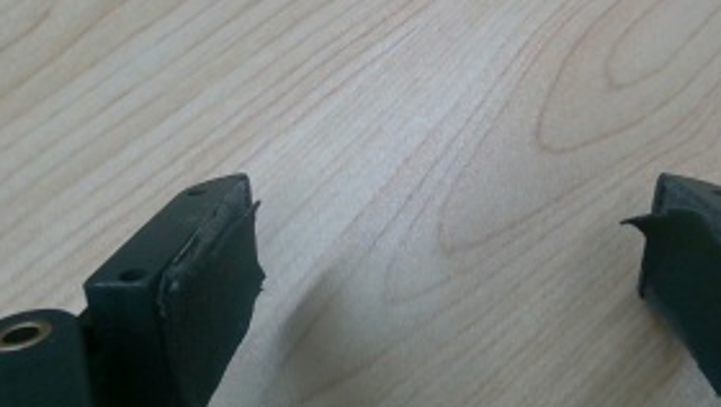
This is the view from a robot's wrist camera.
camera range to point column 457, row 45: 13.1cm
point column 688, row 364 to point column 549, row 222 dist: 3.5cm
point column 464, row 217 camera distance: 11.3cm
